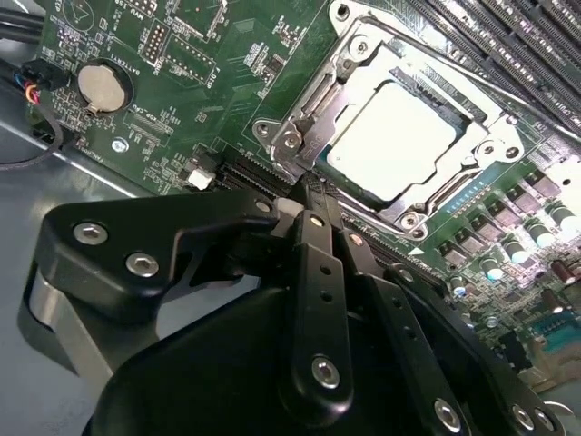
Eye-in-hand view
the cpu cover at pixel column 312, row 100 depth estimate: 145 mm
proximity winner the spot at pixel column 429, row 302 vs the coin battery at pixel column 98, row 87: The spot at pixel column 429, row 302
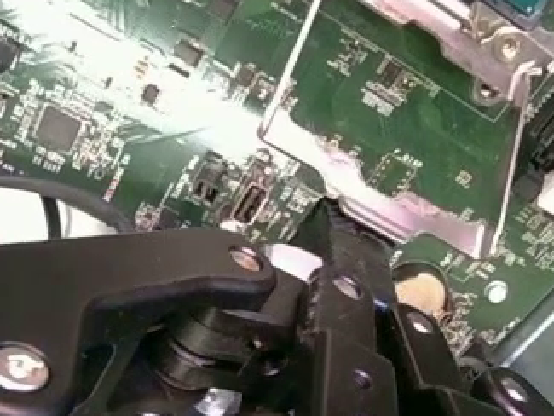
the spot at pixel column 75, row 278 depth estimate: 88 mm
proximity winner the spot at pixel column 338, row 260 vs the thin lever rod at pixel column 300, row 38: The spot at pixel column 338, row 260
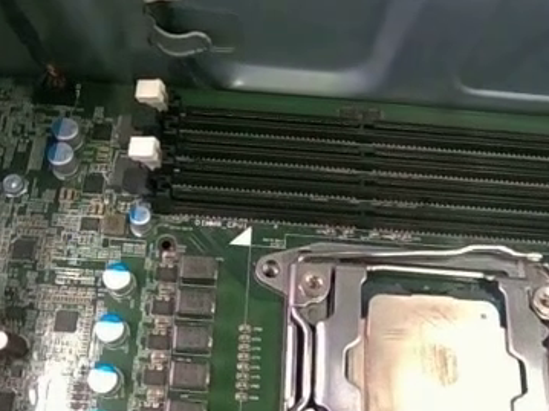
the cover at pixel column 324, row 370 depth estimate: 169 mm
